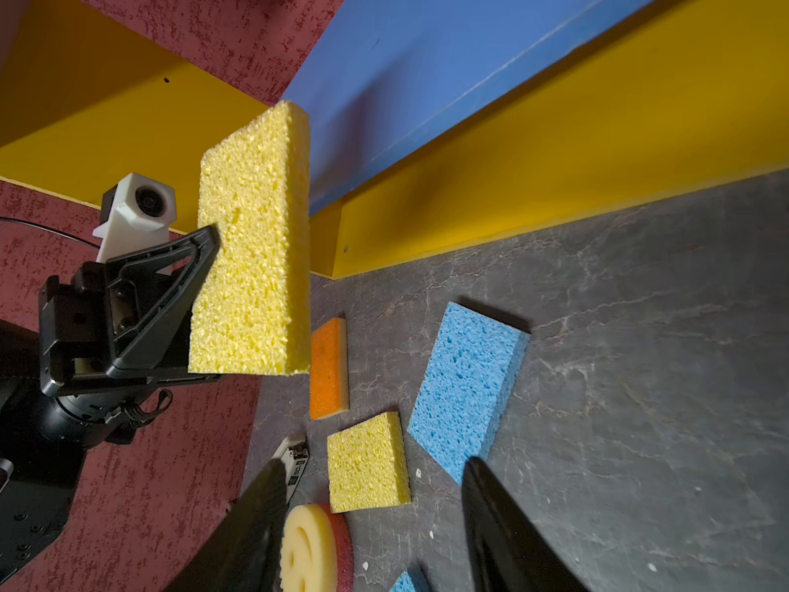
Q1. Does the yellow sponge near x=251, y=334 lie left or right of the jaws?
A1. Left.

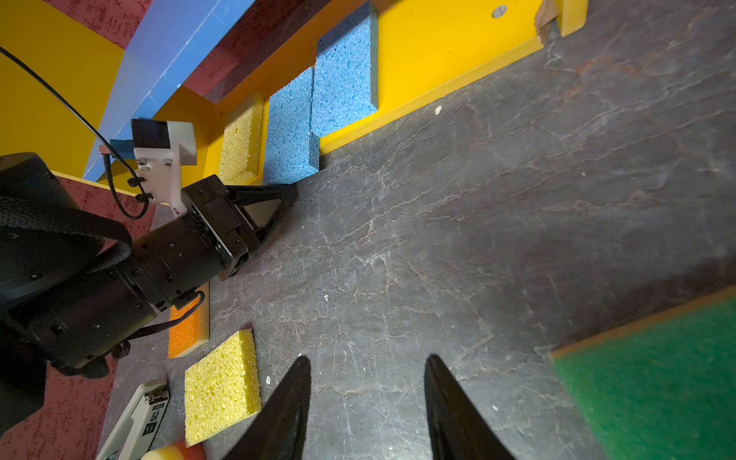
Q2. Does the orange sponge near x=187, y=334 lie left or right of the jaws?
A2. Left.

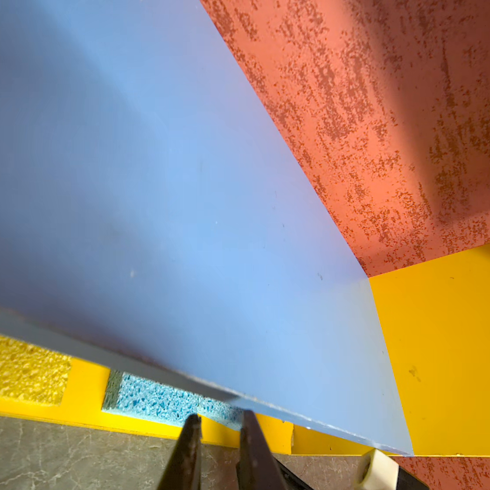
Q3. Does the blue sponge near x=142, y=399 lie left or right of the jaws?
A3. Left.

